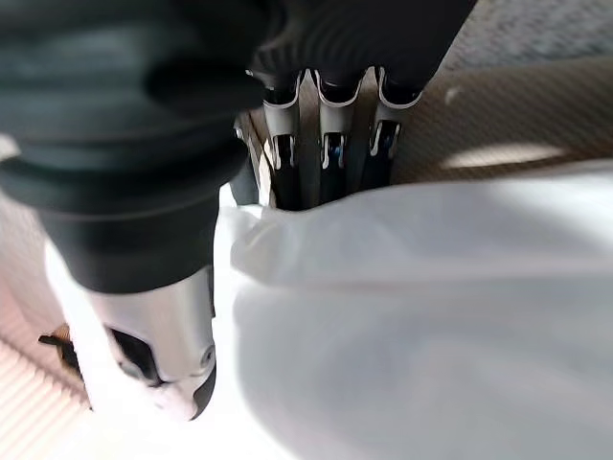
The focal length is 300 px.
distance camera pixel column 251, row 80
0.123 m
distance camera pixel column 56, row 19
0.083 m
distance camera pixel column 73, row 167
0.123 m
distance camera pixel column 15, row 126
0.105 m
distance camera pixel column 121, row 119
0.104 m
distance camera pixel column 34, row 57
0.088 m
